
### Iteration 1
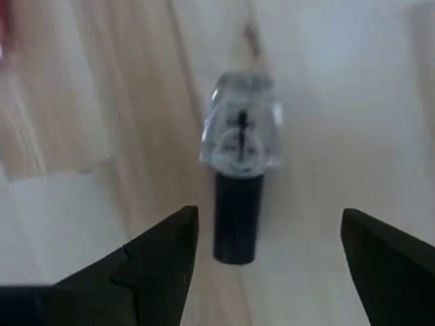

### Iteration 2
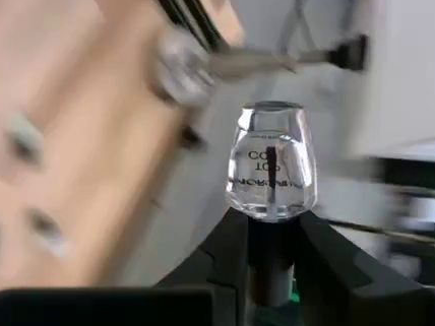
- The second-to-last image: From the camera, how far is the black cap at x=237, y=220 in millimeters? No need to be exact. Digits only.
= 108
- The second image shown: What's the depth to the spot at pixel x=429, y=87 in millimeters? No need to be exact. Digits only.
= 365
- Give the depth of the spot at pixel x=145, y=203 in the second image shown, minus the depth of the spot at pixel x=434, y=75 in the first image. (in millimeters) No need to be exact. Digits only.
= 481
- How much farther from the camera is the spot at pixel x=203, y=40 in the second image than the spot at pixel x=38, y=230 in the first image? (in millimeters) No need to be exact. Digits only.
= 538
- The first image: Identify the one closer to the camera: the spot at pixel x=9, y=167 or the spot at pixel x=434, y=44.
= spot at pixel x=434, y=44
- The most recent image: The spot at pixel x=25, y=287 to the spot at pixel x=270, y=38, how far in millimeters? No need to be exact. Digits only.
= 2909
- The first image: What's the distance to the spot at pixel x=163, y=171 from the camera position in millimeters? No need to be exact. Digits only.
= 121
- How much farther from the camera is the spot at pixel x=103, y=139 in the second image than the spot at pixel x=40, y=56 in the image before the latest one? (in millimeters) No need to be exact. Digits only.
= 394
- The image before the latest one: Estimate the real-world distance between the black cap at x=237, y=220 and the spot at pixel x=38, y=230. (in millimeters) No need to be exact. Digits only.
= 79
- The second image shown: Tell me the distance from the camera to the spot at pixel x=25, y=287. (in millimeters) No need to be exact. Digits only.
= 436
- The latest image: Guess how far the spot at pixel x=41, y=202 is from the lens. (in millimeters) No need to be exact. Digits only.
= 443
